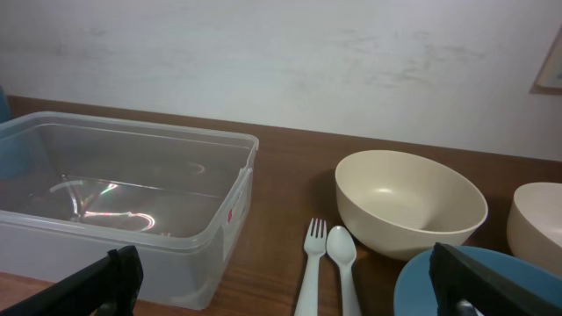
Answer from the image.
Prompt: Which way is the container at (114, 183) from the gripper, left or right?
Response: Pretty sure it's left.

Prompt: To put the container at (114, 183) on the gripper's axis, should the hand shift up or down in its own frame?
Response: It's down in the gripper's frame.

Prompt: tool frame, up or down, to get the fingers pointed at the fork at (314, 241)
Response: Go down.

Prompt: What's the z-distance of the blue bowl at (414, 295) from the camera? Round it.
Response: Its depth is about 23 cm.

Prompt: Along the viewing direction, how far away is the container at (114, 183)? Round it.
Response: I'd estimate 42 cm.

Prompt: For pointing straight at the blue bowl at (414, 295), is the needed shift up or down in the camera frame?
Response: Looks like down.

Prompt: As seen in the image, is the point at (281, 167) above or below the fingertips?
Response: The point at (281, 167) appears above the fingertips in the image.

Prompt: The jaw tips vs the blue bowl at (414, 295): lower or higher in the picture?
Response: The jaw tips are higher in the picture.

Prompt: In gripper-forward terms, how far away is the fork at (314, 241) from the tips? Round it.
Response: About 19 cm.

